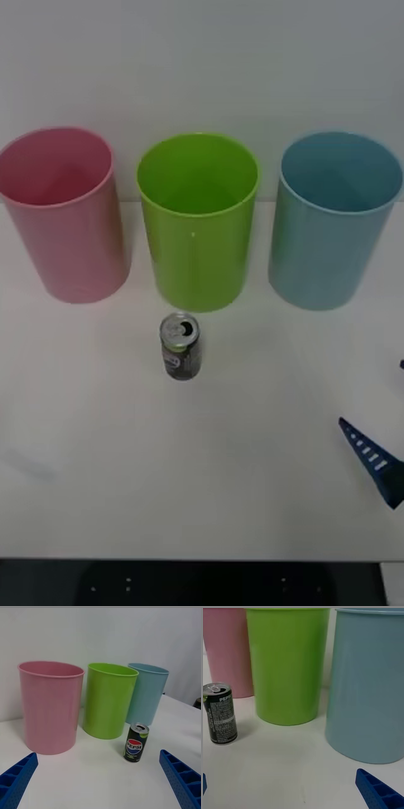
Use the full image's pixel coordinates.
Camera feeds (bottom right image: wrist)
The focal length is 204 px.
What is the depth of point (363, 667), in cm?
26.8
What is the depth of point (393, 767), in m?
0.327
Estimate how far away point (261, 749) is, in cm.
36.7
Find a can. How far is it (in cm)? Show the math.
Pixel: (219, 713)
Opposite edges: (213, 682), (227, 743)
Apparent span = √((227 − 213)² + (743 − 682)²) = 63 px
Actual span ≈ 11.3 cm
Depth = focal length × actual span ÷ apparent span = 204 × 11.3 ÷ 63 = 36.6 cm
